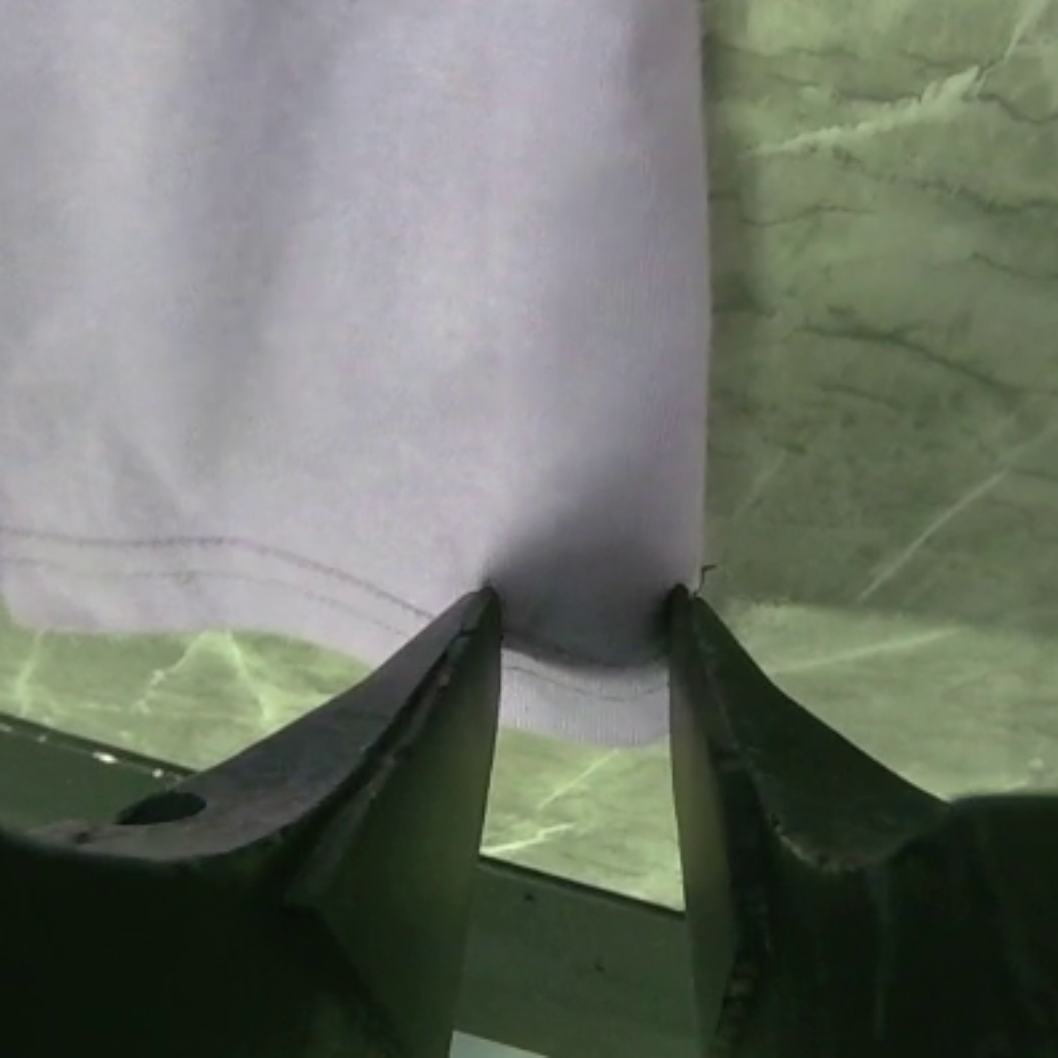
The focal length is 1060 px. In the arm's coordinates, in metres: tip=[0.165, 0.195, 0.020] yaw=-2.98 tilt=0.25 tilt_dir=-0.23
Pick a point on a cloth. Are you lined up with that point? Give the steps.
Cloth: at (226, 218)
Spot straight below the gripper: (586, 603)
Offset right in the image ≈ -0.043 m
Offset up in the image ≈ 0.055 m
Image right, in the arm's axes = (cos(yaw), sin(yaw)) = (cos(-2.98), sin(-2.98)) = (-0.987, -0.161)
Image up, in the arm's axes = (-sin(yaw), cos(yaw)) = (0.161, -0.987)
Move = offset right × image right + offset up × image up = -0.043 × (-0.987, -0.161) + 0.055 × (0.161, -0.987) = (0.051, -0.047) m
New position = tip + move = (0.165, 0.195) + (0.051, -0.047) = (0.216, 0.148) m
Distance to move = √(0.051² + (-0.047)²) = 0.069 m
Lined up (within 0.02 m)? 0.069 ≥ 0.02, so no
